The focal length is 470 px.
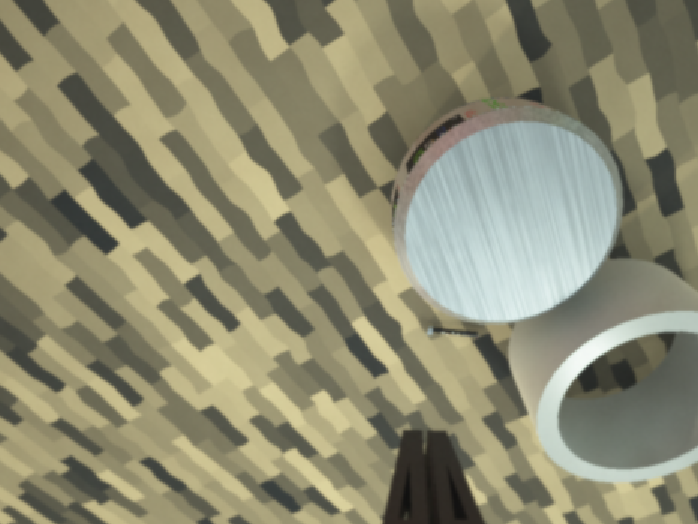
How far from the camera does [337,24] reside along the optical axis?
17.9 cm

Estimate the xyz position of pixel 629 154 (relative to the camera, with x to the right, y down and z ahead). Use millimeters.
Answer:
(117, -44, 191)

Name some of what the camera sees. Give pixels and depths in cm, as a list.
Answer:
- bolt (450, 331): 22.6 cm
- can (505, 210): 16.7 cm

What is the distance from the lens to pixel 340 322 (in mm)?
231

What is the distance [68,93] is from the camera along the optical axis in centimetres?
19.4

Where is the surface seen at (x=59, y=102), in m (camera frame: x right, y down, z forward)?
(-0.109, -0.059, 0.196)

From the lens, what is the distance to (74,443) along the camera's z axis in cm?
27.2

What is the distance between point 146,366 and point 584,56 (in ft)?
0.79

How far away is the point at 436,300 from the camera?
184 millimetres

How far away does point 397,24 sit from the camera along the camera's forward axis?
177 millimetres

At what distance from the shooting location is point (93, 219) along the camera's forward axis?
0.21 meters

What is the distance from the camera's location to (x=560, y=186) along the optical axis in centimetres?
16.3
